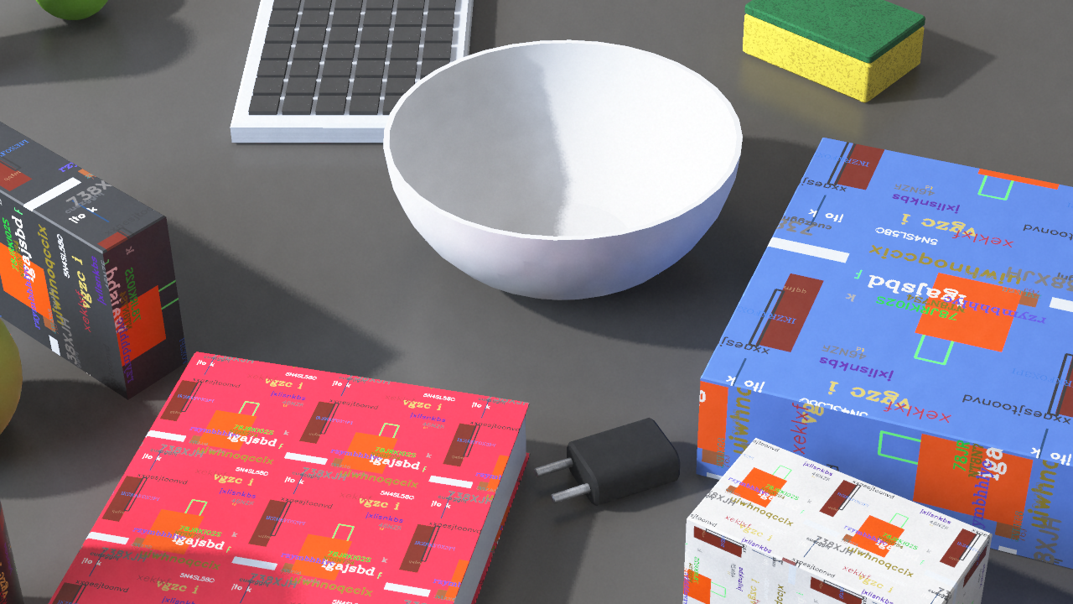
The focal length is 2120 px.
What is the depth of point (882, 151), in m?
1.082
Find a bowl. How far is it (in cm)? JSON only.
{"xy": [562, 164], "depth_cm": 115.7}
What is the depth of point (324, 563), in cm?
89.4
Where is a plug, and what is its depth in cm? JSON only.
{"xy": [617, 463], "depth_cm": 96.0}
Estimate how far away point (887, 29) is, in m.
1.227
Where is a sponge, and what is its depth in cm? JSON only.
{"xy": [837, 41], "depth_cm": 121.7}
